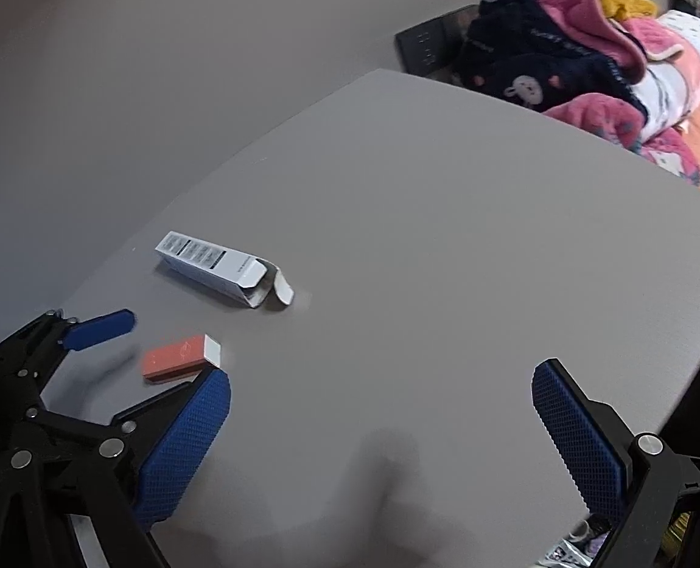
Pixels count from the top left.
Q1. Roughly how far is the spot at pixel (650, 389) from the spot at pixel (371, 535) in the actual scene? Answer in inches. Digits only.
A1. 6.2

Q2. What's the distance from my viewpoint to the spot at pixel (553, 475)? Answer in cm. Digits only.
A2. 13.9

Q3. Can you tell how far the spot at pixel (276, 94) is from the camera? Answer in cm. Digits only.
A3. 42.8

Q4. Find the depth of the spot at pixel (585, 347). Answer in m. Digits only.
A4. 0.168

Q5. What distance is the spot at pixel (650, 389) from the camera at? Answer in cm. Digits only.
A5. 13.9

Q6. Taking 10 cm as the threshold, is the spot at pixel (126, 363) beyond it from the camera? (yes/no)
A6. Yes.

